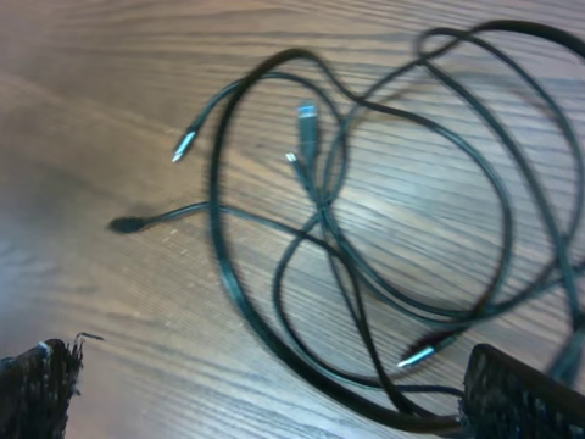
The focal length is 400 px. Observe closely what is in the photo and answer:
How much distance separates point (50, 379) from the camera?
0.081 meters

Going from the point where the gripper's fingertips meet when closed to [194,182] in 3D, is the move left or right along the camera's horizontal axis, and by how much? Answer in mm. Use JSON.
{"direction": "left", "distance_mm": 80}

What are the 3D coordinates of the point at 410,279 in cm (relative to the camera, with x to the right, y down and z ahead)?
(8.4, 4.3, 28.8)

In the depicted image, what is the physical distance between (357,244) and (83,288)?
0.262 meters

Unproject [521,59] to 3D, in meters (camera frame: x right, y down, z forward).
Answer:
(0.154, -0.108, 0.270)

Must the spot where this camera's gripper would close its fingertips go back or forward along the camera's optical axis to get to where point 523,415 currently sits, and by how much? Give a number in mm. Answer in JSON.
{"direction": "back", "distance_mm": 18}

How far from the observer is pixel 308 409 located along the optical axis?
0.307m

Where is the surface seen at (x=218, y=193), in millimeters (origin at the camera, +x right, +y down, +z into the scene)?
(-62, -22, 330)

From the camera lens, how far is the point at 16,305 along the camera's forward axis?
39.2cm

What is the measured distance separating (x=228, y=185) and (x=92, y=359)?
0.698 ft

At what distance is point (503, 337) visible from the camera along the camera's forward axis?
0.271 meters

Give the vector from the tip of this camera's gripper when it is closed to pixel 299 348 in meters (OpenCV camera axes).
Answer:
(0.009, 0.066, 0.214)

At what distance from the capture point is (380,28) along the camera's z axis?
0.296 m

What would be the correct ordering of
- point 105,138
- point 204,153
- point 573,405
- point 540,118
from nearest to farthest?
1. point 573,405
2. point 540,118
3. point 204,153
4. point 105,138

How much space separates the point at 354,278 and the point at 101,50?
314 mm

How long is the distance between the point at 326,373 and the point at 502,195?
0.592 feet

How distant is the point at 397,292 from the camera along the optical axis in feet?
0.951

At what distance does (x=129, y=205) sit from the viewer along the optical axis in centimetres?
35.4

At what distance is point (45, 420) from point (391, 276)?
0.804ft

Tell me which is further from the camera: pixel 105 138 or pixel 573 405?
pixel 105 138

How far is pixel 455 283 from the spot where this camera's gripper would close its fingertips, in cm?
21.9

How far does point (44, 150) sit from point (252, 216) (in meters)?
0.235

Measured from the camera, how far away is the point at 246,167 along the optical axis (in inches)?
12.74

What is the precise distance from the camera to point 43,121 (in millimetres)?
385

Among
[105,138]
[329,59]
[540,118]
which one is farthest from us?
[105,138]

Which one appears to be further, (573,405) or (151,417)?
(151,417)

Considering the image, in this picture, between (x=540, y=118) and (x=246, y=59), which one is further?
(x=246, y=59)
